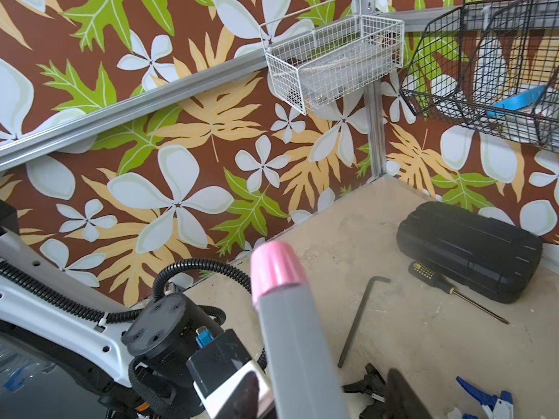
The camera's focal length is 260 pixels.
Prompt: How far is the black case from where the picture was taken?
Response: About 0.496m from the camera.

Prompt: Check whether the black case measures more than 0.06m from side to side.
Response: Yes.

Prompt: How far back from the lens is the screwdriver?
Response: Estimated at 0.550m.

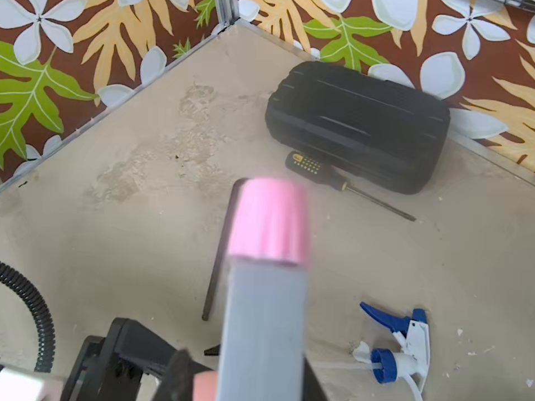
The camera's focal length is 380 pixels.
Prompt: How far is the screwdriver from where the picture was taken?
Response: About 0.556m from the camera.

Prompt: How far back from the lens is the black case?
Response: Estimated at 0.529m.

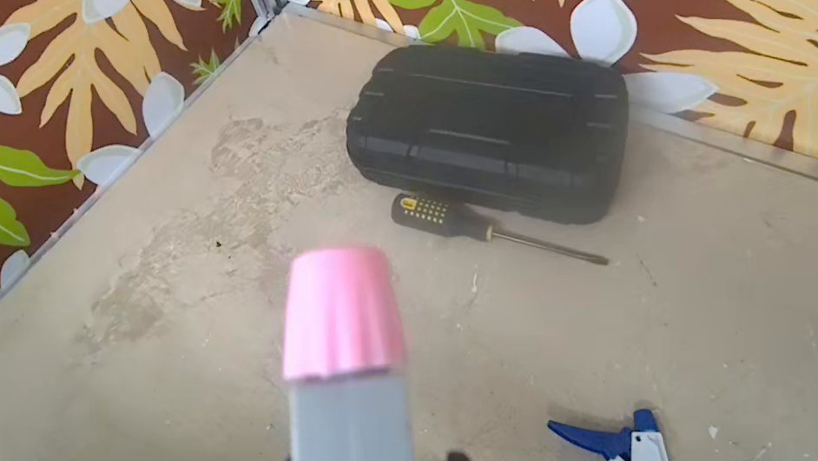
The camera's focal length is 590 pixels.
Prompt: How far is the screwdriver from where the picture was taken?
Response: About 0.528m from the camera.

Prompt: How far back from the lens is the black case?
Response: Estimated at 0.515m.

